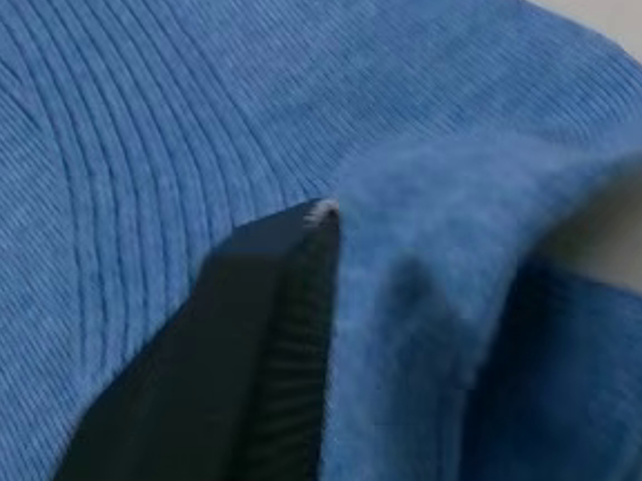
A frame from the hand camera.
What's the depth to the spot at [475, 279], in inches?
About 4.5in.
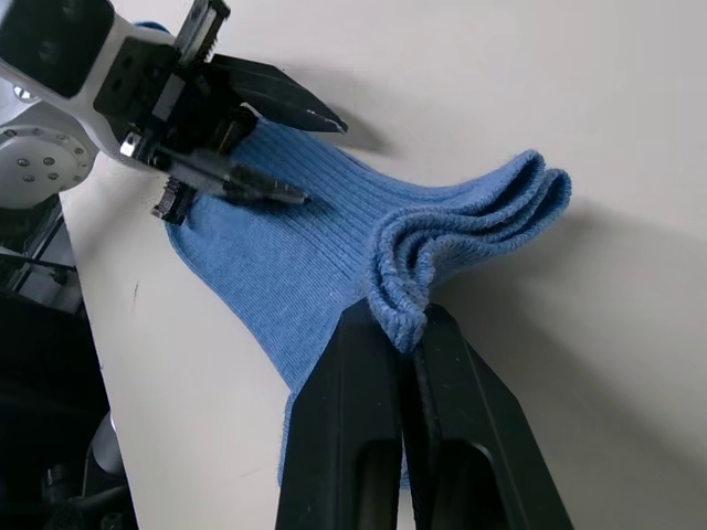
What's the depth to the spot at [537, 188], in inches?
About 3.9in.
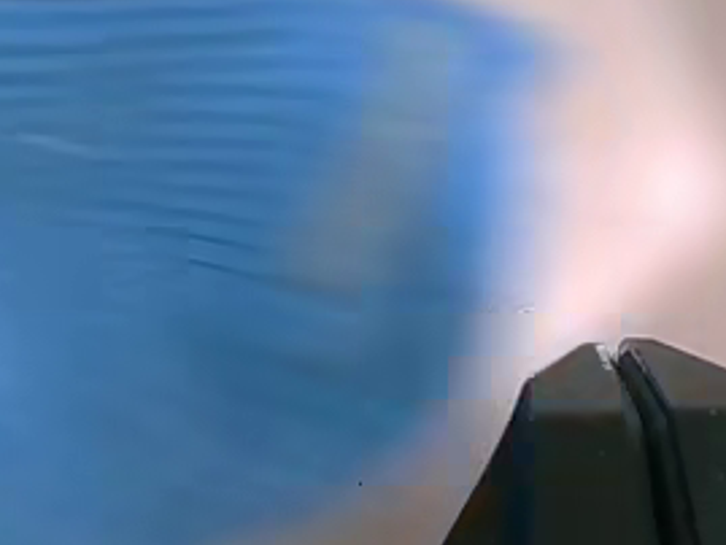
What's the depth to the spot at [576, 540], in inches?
About 2.5in.
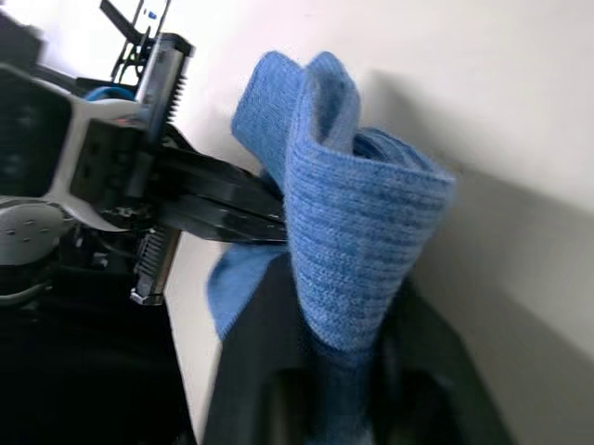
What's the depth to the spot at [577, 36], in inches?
About 3.2in.
